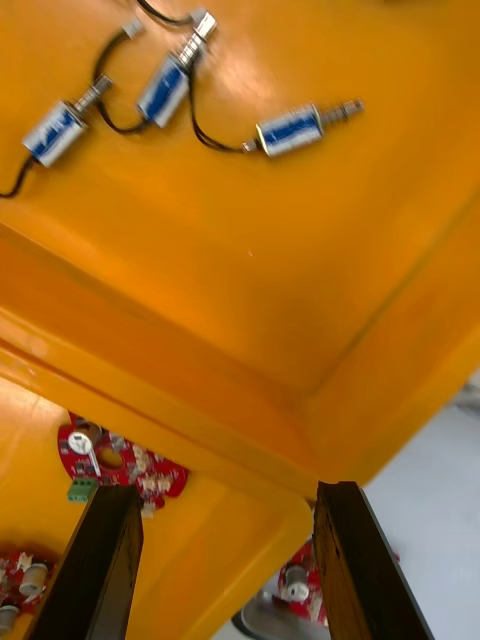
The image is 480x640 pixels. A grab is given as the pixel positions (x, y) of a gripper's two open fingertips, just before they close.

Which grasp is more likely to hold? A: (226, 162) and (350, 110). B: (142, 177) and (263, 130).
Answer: A

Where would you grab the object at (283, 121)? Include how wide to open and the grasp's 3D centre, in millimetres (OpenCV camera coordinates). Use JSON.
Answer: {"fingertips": [[275, 95], [297, 169]], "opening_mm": 37, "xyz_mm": [29, -90, 200]}

